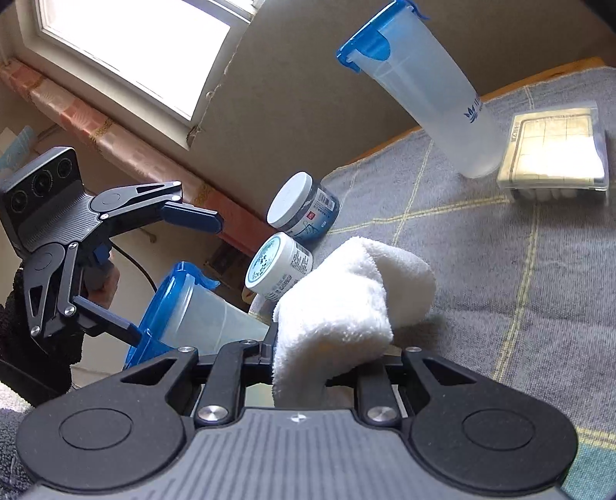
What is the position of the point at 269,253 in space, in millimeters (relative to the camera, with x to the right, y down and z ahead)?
(-41, -16, 414)

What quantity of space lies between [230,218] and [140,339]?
1364 mm

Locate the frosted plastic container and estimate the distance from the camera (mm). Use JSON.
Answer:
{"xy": [216, 327], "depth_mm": 152}

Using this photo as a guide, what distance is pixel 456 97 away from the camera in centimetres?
17.0

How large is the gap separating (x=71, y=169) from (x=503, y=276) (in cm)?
35.7

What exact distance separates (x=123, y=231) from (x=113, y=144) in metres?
1.37

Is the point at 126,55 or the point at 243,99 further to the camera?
the point at 126,55

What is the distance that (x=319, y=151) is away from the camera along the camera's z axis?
2.766ft

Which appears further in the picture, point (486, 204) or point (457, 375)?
point (486, 204)

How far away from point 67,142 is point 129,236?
81.2 cm

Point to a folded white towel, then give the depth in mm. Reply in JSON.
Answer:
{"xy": [347, 292], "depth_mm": 92}

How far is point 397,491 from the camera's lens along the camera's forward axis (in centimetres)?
3.4

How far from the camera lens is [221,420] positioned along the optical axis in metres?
0.05

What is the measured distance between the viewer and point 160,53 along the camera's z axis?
0.81m

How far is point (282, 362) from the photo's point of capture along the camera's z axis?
9.0 cm

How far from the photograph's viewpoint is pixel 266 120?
0.81m

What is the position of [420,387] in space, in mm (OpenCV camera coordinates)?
(33, 33, 67)

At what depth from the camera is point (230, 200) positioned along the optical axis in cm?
142.7

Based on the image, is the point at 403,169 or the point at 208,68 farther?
the point at 208,68
